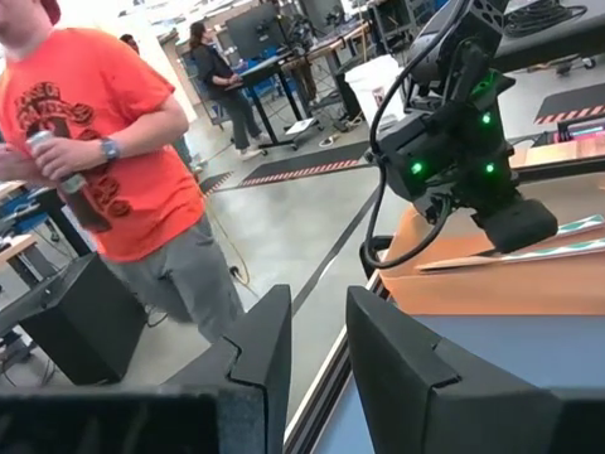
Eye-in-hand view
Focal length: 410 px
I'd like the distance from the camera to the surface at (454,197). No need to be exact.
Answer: 44 cm
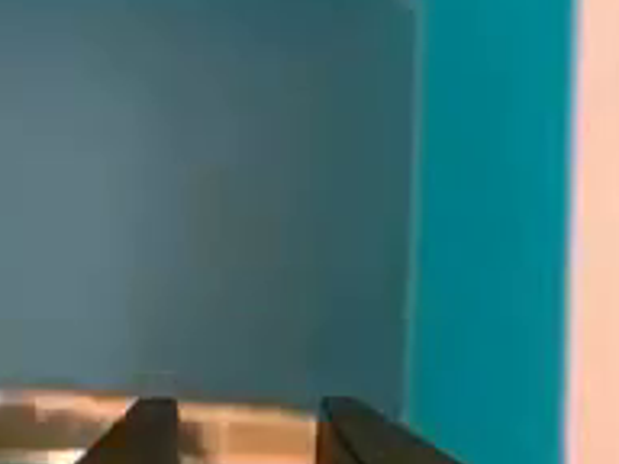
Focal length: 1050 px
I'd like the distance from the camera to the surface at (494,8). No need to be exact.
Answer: 26 cm
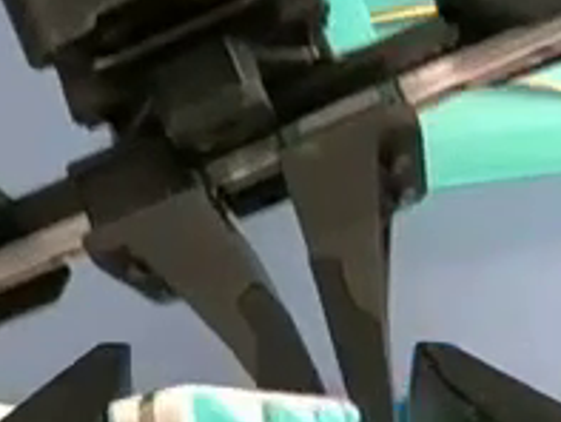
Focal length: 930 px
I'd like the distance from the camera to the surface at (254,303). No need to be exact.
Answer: 20 cm
